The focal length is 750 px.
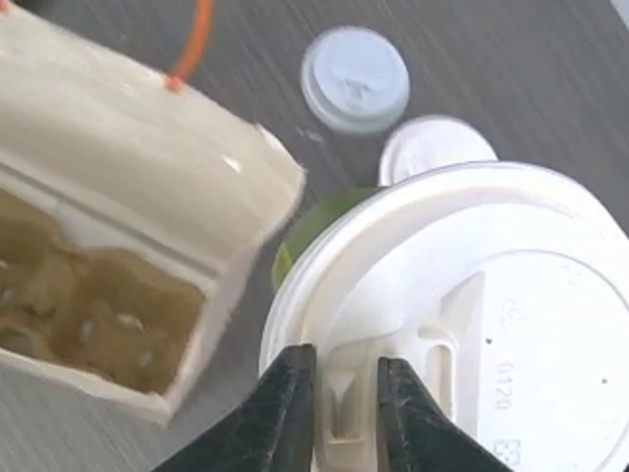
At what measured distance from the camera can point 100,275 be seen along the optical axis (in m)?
0.524

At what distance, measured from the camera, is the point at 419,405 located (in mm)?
106

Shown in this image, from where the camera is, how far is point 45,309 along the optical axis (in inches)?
18.84

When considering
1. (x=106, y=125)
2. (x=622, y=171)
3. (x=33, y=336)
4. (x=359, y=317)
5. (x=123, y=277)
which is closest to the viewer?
(x=359, y=317)

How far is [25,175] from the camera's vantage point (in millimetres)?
529

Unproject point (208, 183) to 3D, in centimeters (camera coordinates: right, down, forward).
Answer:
(-5.3, -2.6, 38.1)

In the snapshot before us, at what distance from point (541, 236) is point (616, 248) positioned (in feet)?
0.055

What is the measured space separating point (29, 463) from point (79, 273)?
13.5cm

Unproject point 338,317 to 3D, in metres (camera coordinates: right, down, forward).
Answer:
(0.005, 0.016, 0.142)

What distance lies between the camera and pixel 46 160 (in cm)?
46.4

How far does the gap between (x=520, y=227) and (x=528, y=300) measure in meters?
0.015

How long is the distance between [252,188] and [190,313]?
0.219 meters

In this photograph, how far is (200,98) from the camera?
0.329 metres

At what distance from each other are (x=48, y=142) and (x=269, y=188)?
153 millimetres

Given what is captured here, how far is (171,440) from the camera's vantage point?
1.751 feet

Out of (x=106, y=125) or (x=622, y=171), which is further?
(x=622, y=171)

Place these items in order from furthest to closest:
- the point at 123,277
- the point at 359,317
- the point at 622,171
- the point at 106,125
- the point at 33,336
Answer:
the point at 622,171 → the point at 123,277 → the point at 33,336 → the point at 106,125 → the point at 359,317

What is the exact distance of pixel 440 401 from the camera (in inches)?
5.94

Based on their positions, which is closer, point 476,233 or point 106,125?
point 476,233

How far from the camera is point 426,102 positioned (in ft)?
2.088

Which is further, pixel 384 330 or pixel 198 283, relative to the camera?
pixel 198 283

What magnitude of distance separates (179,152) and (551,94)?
0.416 m

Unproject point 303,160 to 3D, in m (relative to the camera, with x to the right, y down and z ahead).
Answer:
(-0.008, -0.059, 0.602)
